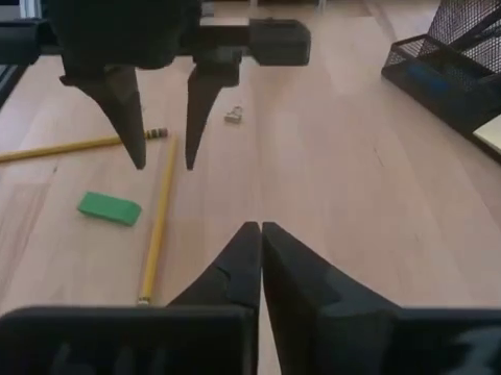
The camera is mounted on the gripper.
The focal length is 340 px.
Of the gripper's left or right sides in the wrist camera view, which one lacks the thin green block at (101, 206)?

right

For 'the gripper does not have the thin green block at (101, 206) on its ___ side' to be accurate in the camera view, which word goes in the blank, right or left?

right

